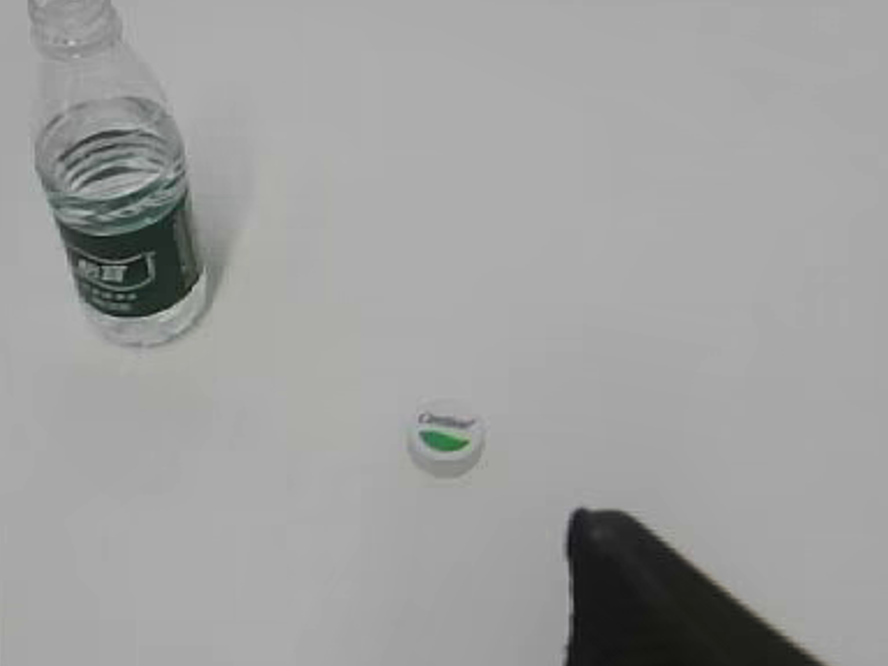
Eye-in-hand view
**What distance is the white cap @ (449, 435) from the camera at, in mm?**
It's roughly 478 millimetres from the lens.

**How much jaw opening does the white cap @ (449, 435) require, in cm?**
3.1 centimetres

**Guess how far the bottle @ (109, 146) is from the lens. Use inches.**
Its depth is about 17.6 inches.

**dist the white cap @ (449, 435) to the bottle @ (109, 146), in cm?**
Around 18.3 centimetres, point to point.

